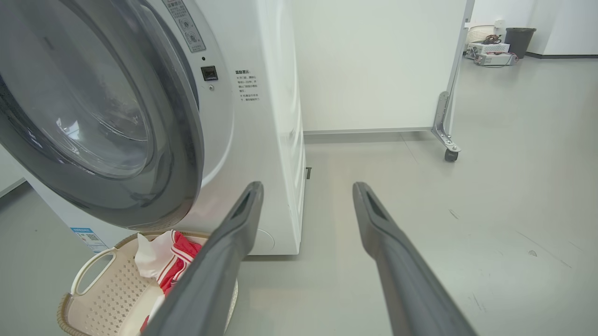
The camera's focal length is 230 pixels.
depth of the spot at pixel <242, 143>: 38.4cm
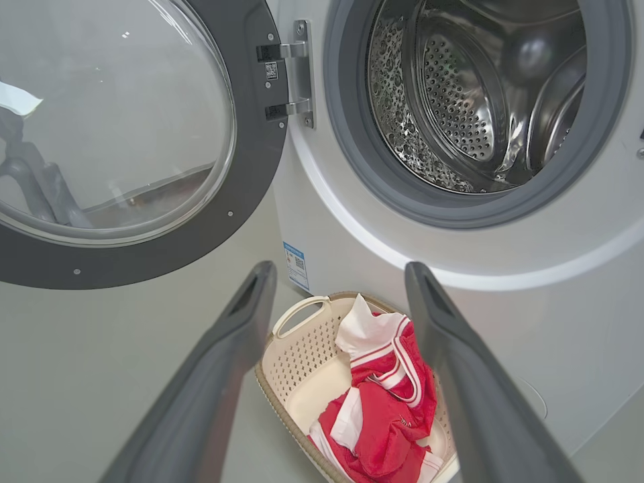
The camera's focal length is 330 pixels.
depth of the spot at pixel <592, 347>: 32.5cm
